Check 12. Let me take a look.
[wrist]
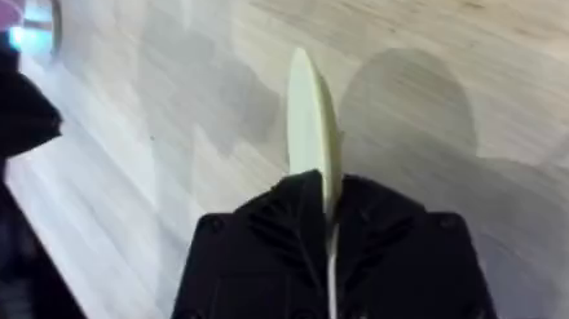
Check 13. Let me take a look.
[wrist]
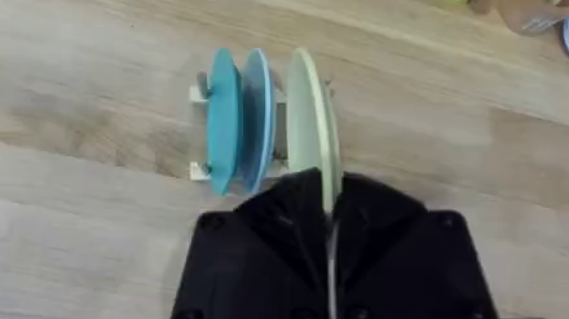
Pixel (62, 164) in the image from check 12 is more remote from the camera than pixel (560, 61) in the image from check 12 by 443 millimeters.
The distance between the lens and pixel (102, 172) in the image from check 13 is 419 millimeters.
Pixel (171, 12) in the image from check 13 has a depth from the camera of 443 millimeters.
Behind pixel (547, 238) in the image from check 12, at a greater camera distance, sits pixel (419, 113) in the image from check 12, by 43 millimeters.
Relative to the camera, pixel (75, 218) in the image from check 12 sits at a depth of 635 millimeters.
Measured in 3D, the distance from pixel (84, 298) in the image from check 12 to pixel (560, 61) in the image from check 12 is 613 millimeters.
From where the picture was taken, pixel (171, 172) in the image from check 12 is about 464 millimeters away.
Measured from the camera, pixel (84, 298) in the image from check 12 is 633 millimeters away.
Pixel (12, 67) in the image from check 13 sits 421 millimeters from the camera.
